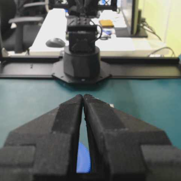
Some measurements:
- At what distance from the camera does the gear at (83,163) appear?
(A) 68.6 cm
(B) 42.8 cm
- B
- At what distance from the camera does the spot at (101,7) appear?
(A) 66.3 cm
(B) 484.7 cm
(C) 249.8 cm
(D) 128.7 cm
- A
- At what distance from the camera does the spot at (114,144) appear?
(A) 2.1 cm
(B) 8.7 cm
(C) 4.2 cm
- B
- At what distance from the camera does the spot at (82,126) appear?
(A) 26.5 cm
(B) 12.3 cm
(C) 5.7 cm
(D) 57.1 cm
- D
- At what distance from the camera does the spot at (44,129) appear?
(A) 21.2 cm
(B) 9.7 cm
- B
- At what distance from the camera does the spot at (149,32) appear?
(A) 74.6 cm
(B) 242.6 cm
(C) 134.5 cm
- C
